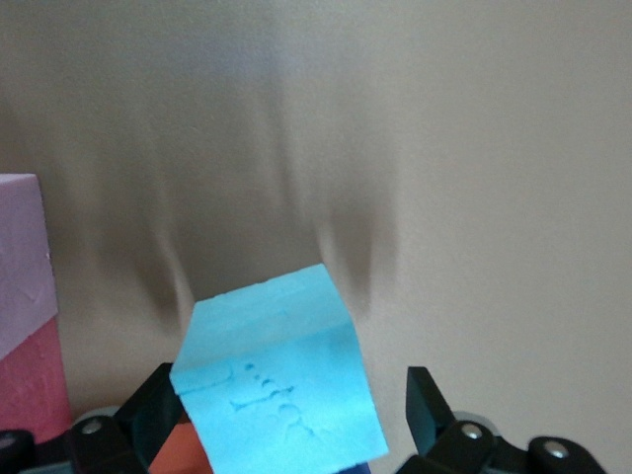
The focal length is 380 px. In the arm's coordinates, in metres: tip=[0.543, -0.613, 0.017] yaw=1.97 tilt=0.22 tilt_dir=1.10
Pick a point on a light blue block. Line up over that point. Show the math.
Light blue block: pixel (277, 386)
Going straight down, the gripper lands at: (295, 385)
Gap right in the picture ≈ -0.008 m
Gap up in the picture ≈ 0.026 m
Picture right, in the arm's axes = (cos(yaw), sin(yaw)) = (cos(1.97), sin(1.97)) = (-0.389, 0.921)
Picture up, in the arm's axes = (-sin(yaw), cos(yaw)) = (-0.921, -0.389)
Move = gap right × picture right + gap up × picture up = -0.008 × (-0.389, 0.921) + 0.026 × (-0.921, -0.389) = (-0.021, -0.017) m
Target = tip + move = (0.543, -0.613) + (-0.021, -0.017) = (0.522, -0.630) m
Length of the move = √((-0.021)² + (-0.017)²) = 0.027 m
Already lined up (within 0.02 m)? 0.027 ≥ 0.02, so no
